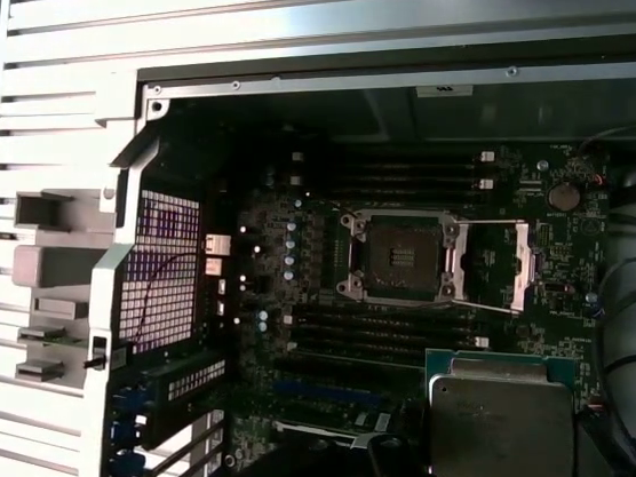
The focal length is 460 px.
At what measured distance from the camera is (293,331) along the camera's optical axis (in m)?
0.349

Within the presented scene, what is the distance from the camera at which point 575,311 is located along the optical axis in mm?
303

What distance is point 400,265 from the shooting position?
33.4cm

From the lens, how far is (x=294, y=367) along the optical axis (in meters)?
0.347

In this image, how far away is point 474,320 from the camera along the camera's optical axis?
0.322 metres

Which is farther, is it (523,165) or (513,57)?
(523,165)

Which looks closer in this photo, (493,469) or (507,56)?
(493,469)

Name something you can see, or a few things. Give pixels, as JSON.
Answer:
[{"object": "cpu", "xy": [500, 421]}]

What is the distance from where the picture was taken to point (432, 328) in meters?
0.333

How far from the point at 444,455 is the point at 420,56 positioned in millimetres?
180

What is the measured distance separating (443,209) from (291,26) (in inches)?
7.40

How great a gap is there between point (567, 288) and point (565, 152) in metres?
0.092

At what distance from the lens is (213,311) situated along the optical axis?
0.354m

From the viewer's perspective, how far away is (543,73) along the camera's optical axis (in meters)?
0.209

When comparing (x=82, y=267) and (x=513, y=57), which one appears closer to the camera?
(x=513, y=57)

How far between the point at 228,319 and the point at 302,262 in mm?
75

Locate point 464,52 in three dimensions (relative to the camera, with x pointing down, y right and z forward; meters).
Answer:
(-0.091, 0.071, 0.219)

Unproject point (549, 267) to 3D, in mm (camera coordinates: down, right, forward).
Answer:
(19, 156, 307)
